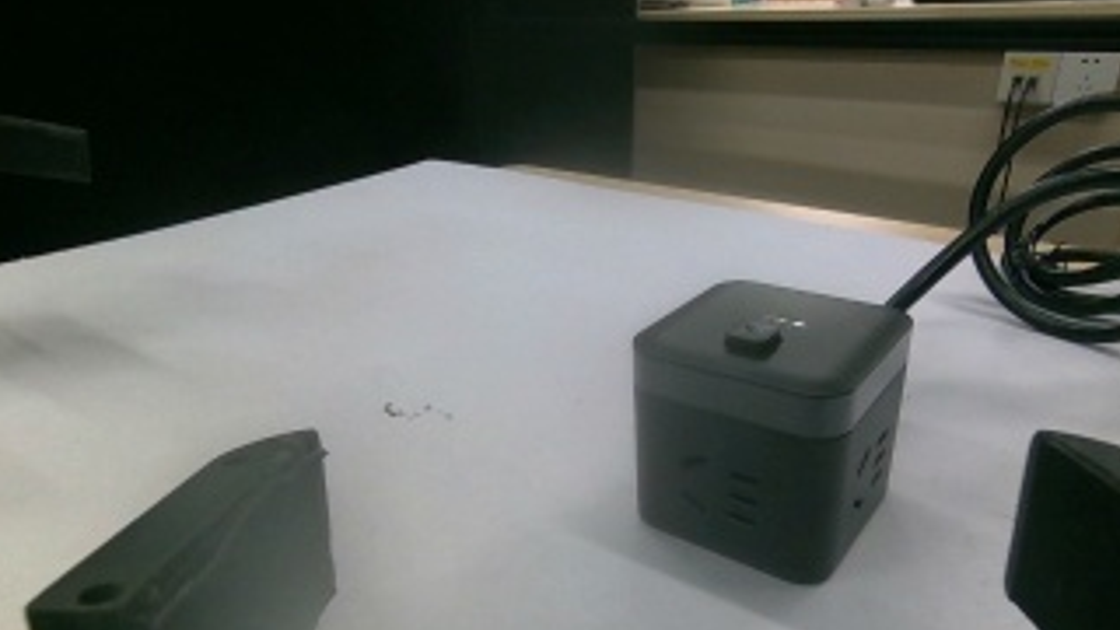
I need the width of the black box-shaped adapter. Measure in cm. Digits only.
7.1

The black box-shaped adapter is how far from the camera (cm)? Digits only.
18.0

